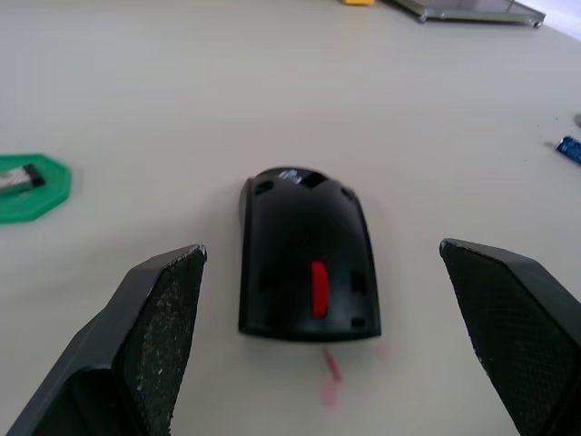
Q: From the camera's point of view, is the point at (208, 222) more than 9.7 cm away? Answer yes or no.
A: Yes.
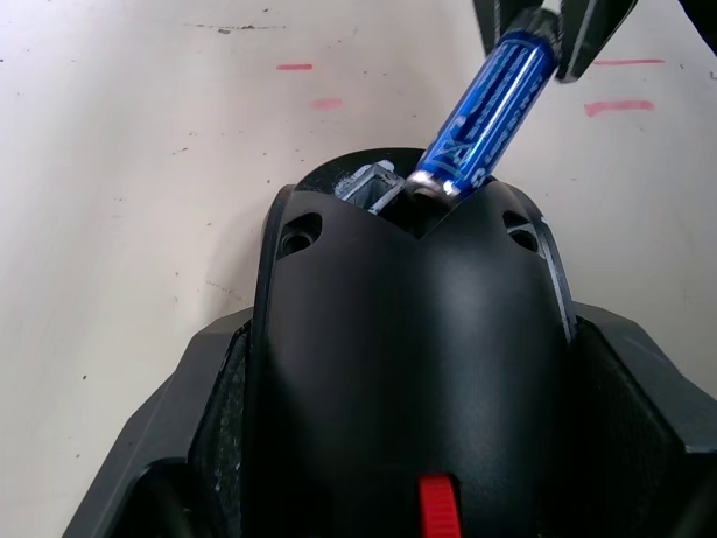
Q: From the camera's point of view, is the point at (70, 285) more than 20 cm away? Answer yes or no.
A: No.
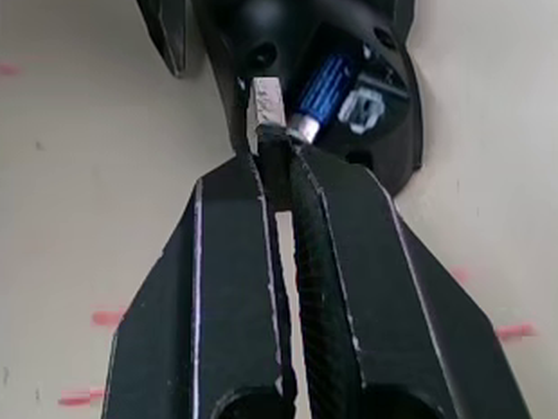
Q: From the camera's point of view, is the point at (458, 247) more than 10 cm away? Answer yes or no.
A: Yes.
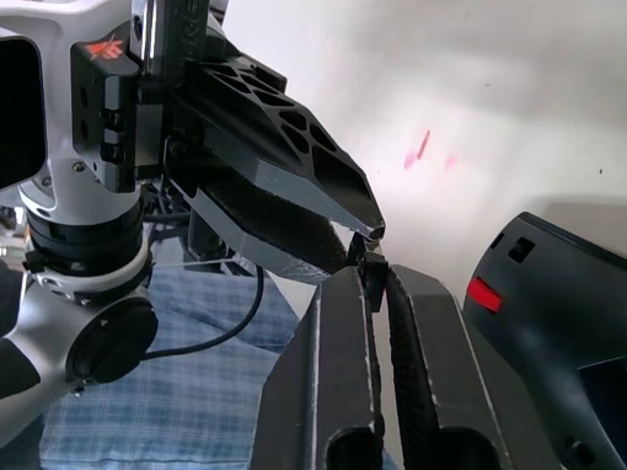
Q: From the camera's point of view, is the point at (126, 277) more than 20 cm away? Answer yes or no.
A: Yes.
